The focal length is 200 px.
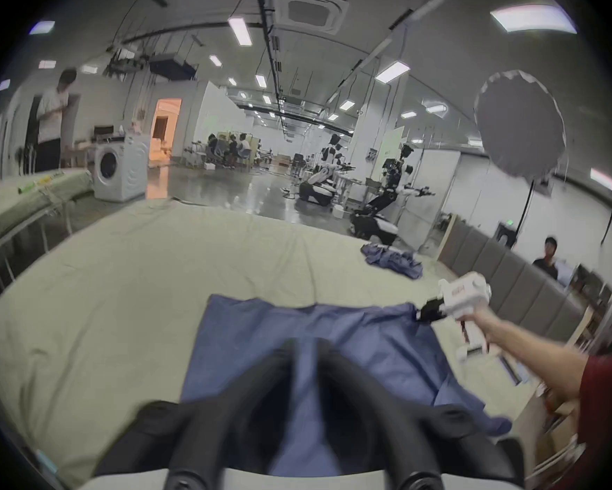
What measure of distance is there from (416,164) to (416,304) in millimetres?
3555

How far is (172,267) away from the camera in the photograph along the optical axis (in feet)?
1.454

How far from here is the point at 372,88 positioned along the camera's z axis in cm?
482.8

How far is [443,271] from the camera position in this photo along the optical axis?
1080 mm

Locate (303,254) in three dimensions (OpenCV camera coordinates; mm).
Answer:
(-9, 37, 742)

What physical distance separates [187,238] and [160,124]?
7.838 meters

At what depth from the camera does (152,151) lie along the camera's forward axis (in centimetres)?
525.3

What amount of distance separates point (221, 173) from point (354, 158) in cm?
404.7

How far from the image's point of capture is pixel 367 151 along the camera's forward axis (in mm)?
5664

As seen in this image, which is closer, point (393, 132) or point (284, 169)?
point (393, 132)

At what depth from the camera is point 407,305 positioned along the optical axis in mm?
527

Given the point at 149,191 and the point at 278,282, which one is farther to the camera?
the point at 149,191

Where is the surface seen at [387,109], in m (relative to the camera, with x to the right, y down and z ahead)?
(2.589, -4.367, 5.097)

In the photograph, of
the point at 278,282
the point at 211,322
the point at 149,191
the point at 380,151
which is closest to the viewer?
the point at 211,322

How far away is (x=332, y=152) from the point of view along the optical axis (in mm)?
3797

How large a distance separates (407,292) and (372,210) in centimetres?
224.3

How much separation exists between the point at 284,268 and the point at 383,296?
13.59 inches

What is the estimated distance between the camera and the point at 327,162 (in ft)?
12.778

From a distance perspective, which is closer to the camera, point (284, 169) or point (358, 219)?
point (358, 219)

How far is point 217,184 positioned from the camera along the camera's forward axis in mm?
3752

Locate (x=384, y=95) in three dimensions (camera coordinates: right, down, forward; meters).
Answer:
(2.483, -4.812, 4.898)

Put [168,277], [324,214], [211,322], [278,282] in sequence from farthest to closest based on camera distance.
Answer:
[324,214] → [278,282] → [168,277] → [211,322]

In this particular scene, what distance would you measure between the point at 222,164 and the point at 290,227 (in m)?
6.207
